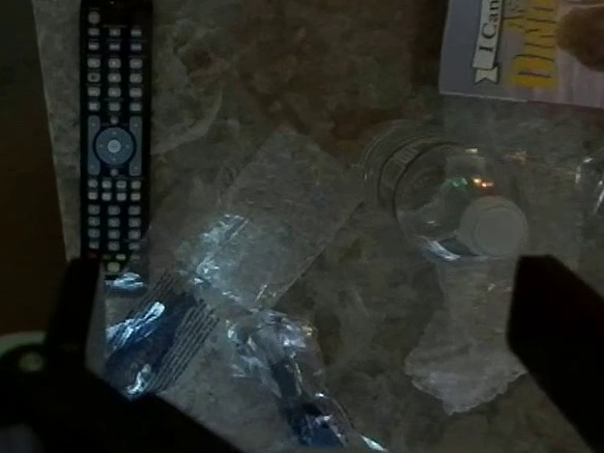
Is the black remote control seen at (113, 137) farther from the camera than the spot at (254, 424)?
[A] Yes [B] No
-> [B]
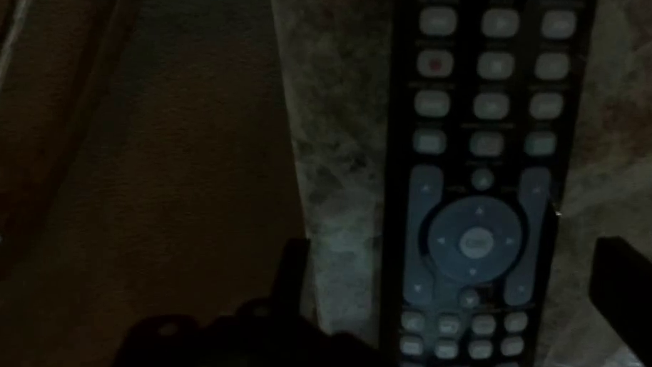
Is the spot at (333, 310) farther from the camera than the black remote control seen at (476, 161)?
[A] No [B] Yes
-> [B]
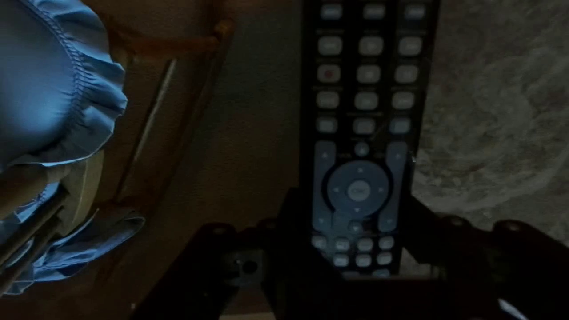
Is the spot at (228, 107) farther from the camera than the black remote control seen at (362, 111)?
[A] No [B] Yes
-> [B]
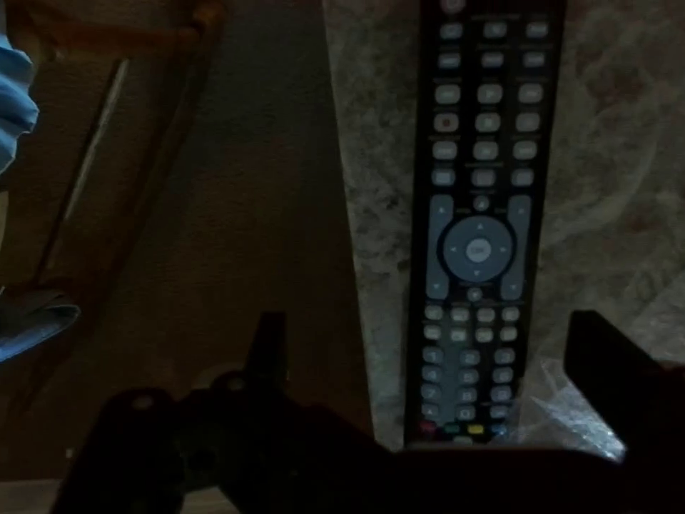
Is the black remote control seen at (479, 250) farther from the camera than the spot at (112, 373)?
[A] Yes [B] No
-> [B]
